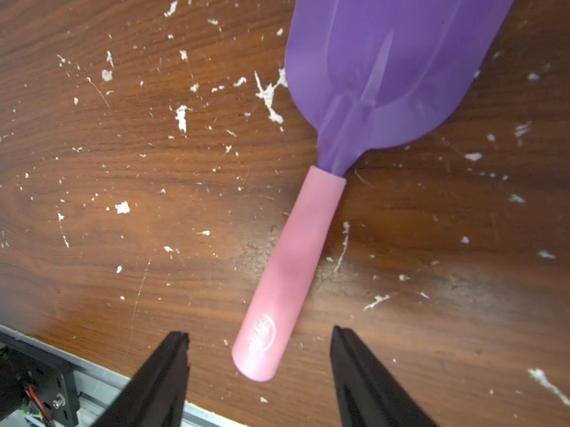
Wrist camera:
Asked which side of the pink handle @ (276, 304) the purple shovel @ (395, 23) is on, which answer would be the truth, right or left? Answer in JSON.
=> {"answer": "right"}
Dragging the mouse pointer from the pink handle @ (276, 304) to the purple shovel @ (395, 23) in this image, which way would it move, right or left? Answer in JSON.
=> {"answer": "right"}
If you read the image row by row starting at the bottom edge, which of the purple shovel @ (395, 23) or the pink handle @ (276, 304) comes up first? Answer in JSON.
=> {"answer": "the pink handle"}
